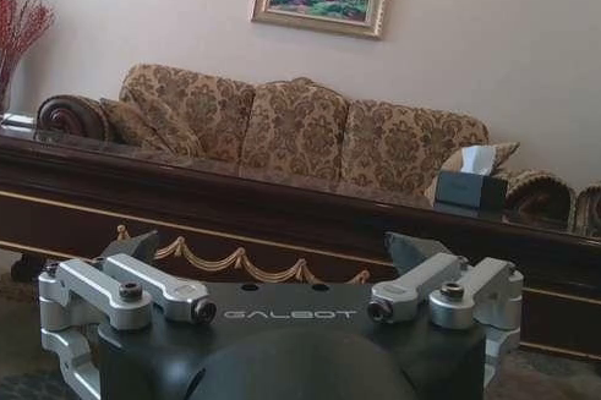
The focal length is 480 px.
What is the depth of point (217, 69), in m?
2.997
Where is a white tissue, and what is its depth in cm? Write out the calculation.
Location: (477, 158)
Edges: (463, 160), (493, 160)
Apparent size = 493 - 463 = 30 px
Real size ≈ 7.1 cm
Depth = focal length * real size / apparent size = 480 * 7.1 / 30 = 113.6 cm
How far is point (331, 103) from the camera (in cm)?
267.0
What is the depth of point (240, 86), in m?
2.724
